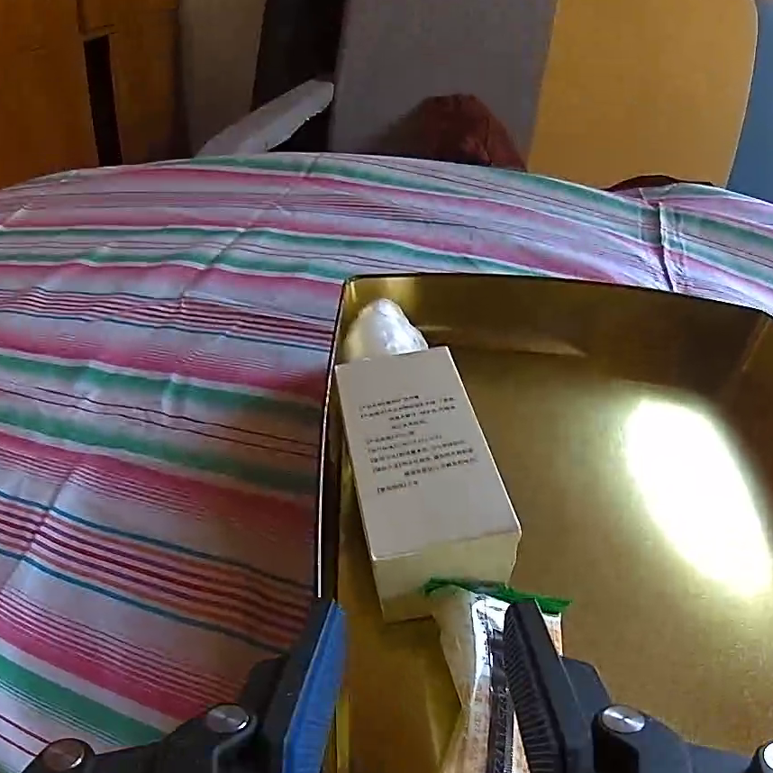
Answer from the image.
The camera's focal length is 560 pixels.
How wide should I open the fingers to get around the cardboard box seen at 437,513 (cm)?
5.0

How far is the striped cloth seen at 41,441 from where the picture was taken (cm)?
26.2

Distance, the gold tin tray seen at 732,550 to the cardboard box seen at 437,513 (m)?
0.171

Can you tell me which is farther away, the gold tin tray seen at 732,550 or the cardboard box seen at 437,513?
gold tin tray

